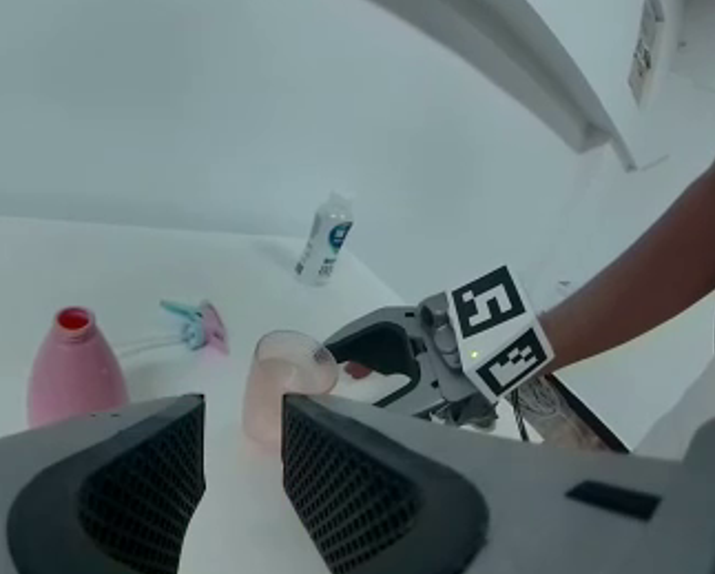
* **measured depth of pixel x=539, y=242:** 1.850 m
* **pixel x=415, y=395 depth:** 0.289 m
* **pixel x=508, y=335 vs pixel x=381, y=451 nearer camera:** pixel x=381, y=451
* **farther item, pixel x=171, y=54 vs pixel x=348, y=528:** pixel x=171, y=54
* **pixel x=492, y=357 distance to camera:** 0.260 m
